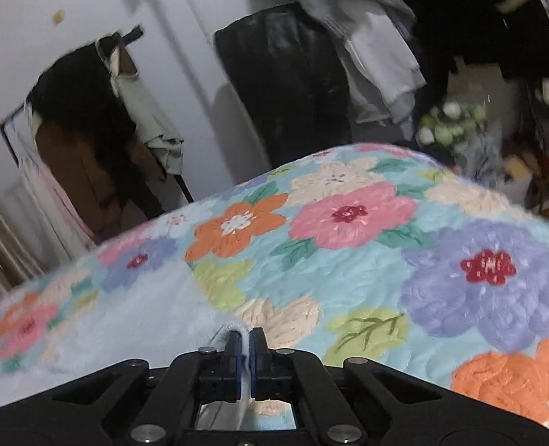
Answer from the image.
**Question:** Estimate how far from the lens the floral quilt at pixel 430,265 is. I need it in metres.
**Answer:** Approx. 0.265 metres

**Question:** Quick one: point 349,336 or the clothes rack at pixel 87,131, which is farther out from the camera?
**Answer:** The clothes rack at pixel 87,131

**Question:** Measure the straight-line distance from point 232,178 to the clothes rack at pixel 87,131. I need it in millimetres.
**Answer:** Approx. 590 millimetres

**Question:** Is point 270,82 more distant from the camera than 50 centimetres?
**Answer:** Yes

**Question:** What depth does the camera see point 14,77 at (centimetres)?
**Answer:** Approx. 101.4 centimetres

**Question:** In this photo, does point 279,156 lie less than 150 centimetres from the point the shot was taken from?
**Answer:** Yes

